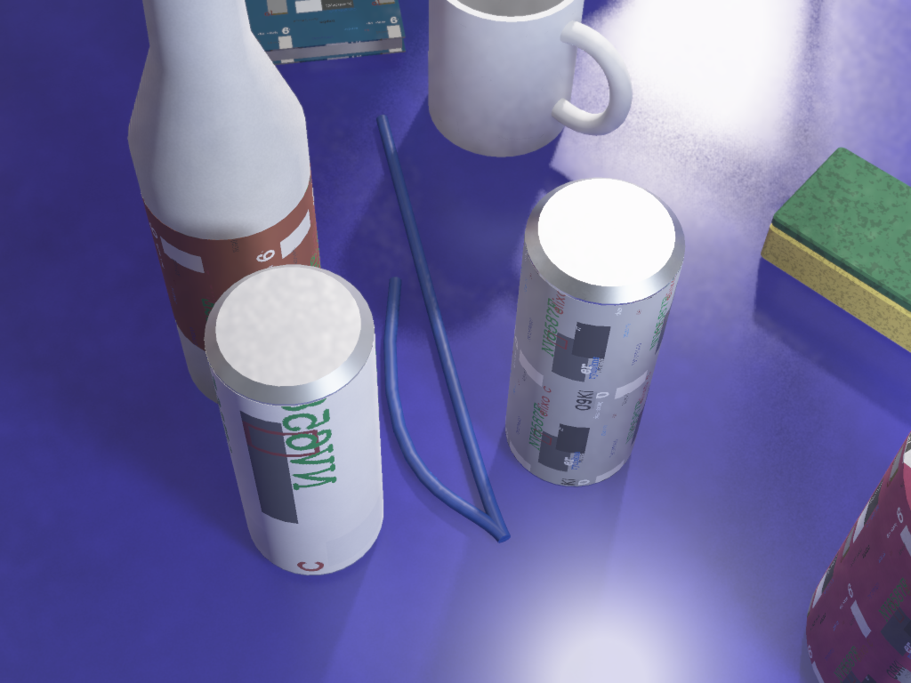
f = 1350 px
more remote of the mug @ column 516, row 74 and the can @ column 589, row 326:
The mug.
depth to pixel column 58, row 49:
670 millimetres.
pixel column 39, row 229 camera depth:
607 millimetres.
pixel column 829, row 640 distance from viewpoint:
474 millimetres.
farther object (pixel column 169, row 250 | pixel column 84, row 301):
Pixel column 84, row 301.
